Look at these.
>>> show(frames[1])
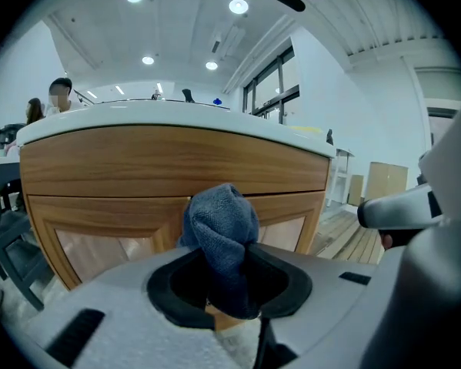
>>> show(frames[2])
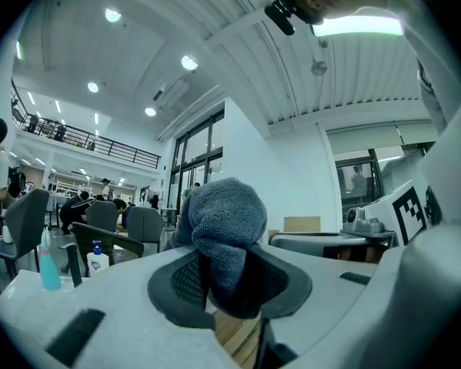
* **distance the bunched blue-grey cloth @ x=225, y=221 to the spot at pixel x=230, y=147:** 123.0 inches
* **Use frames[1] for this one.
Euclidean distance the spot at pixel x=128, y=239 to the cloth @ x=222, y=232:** 4.6 inches
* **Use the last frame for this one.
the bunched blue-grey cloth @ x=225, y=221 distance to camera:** 2.9 inches
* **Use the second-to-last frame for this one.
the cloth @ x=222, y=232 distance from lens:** 3.1 inches
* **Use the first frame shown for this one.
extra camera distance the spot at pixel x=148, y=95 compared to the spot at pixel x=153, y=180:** 151.1 inches
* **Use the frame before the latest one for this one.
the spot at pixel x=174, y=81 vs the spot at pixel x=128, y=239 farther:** the spot at pixel x=174, y=81
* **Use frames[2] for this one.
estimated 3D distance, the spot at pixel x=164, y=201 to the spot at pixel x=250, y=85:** 197.4 inches
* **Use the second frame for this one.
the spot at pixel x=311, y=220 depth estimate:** 66.1 inches
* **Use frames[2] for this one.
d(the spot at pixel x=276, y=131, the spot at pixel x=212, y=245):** 104.6 inches
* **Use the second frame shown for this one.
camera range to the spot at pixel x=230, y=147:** 119.3 inches
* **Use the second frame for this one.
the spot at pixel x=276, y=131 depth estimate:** 88.4 inches
